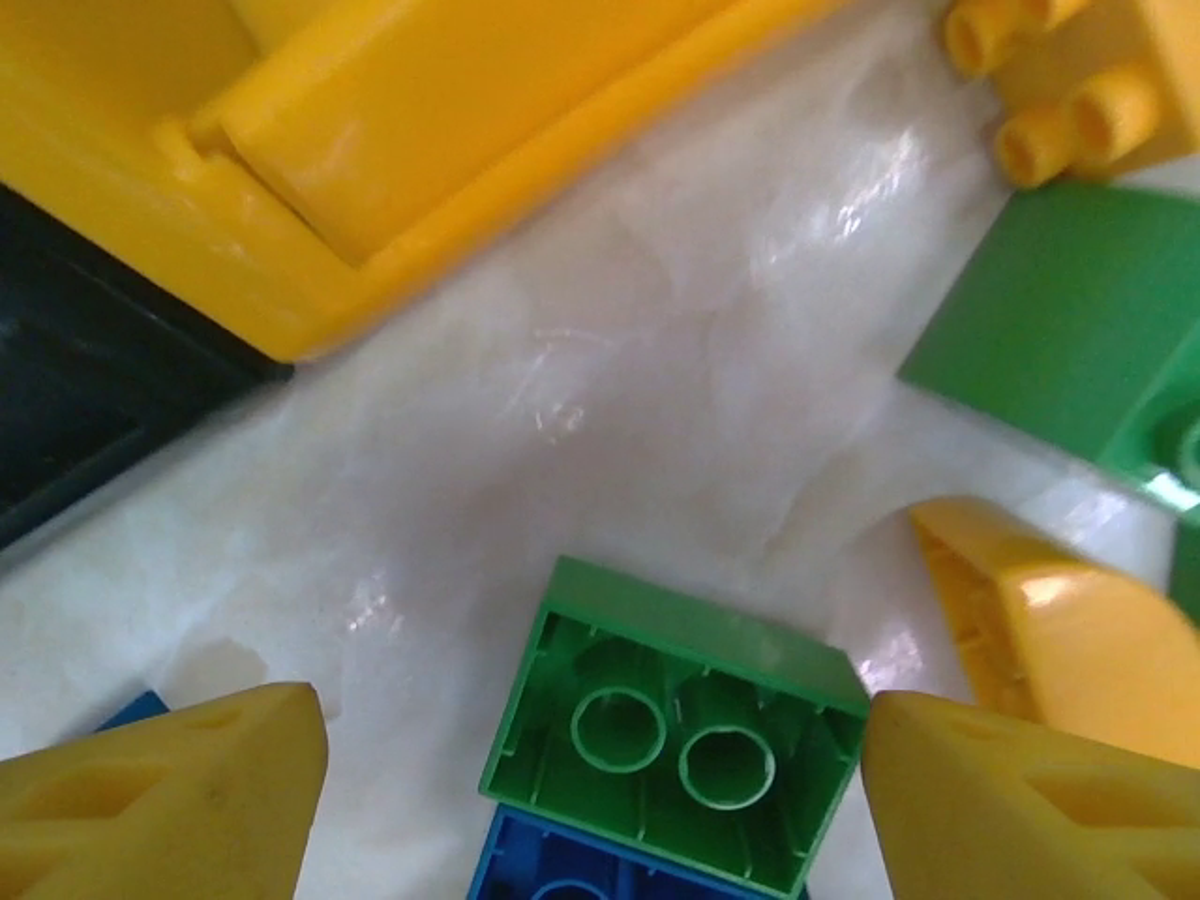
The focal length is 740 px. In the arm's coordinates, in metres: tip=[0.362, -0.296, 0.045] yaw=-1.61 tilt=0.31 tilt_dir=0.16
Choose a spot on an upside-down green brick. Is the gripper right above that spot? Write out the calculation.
Upside-down green brick: at (675, 722)
Where the gripper would land: (597, 694)
Offset right in the picture ≈ 0.011 m
Offset up in the picture ≈ -0.008 m
Picture right, in the arm's axes = (cos(yaw), sin(yaw)) = (cos(-1.61), sin(-1.61)) = (-0.039, -0.999)
Picture up, in the arm's axes = (-sin(yaw), cos(yaw)) = (0.999, -0.039)
Move = offset right * picture right + offset up * picture up = 0.011 * (-0.039, -0.999) + (-0.008) * (0.999, -0.039) = (-0.008, -0.011) m
New position = tip + move = (0.362, -0.296) + (-0.008, -0.011) = (0.354, -0.307) m
Distance to move = sqrt((-0.008)^2 + (-0.011)^2) = 0.014 m
Lined up (within 0.02 m)? 0.014 < 0.02, so yes
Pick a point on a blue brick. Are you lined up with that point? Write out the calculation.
Blue brick: at (619, 872)
Where the gripper would land: (597, 694)
Offset right in the picture ≈ 0.003 m
Offset up in the picture ≈ -0.031 m
Picture right, in the arm's axes = (cos(yaw), sin(yaw)) = (cos(-1.61), sin(-1.61)) = (-0.039, -0.999)
Picture up, in the arm's axes = (-sin(yaw), cos(yaw)) = (0.999, -0.039)
Move = offset right * picture right + offset up * picture up = 0.003 * (-0.039, -0.999) + (-0.031) * (0.999, -0.039) = (-0.031, -0.002) m
New position = tip + move = (0.362, -0.296) + (-0.031, -0.002) = (0.331, -0.298) m
Distance to move = sqrt((-0.031)^2 + (-0.002)^2) = 0.031 m
Lined up (within 0.02 m)? 0.031 >= 0.02, so no
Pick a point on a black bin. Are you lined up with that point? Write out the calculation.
Black bin: at (75, 394)
Where the gripper would land: (597, 694)
Offset right in the picture ≈ -0.057 m
Offset up in the picture ≈ 0.042 m
Picture right, in the arm's axes = (cos(yaw), sin(yaw)) = (cos(-1.61), sin(-1.61)) = (-0.039, -0.999)
Picture up, in the arm's axes = (-sin(yaw), cos(yaw)) = (0.999, -0.039)
Move = offset right * picture right + offset up * picture up = -0.057 * (-0.039, -0.999) + 0.042 * (0.999, -0.039) = (0.044, 0.055) m
New position = tip + move = (0.362, -0.296) + (0.044, 0.055) = (0.406, -0.241) m
Distance to move = sqrt(0.044^2 + 0.055^2) = 0.070 m
Lined up (within 0.02 m)? 0.070 >= 0.02, so no
